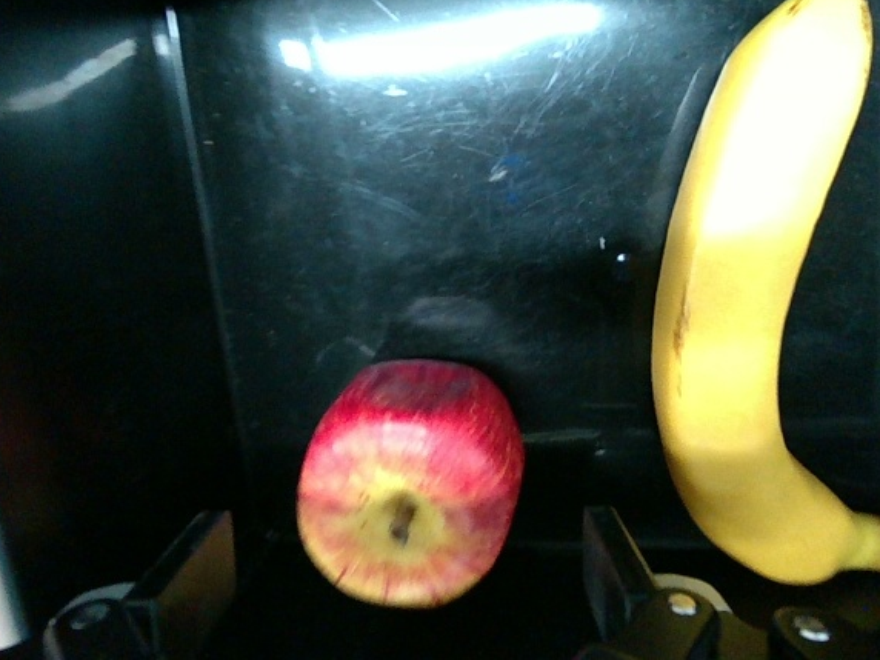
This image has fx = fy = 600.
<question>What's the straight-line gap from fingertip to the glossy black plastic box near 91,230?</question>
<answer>Roughly 12.1 cm</answer>
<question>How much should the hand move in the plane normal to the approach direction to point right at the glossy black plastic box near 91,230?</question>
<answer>9.0 cm to the left, 8.1 cm up</answer>
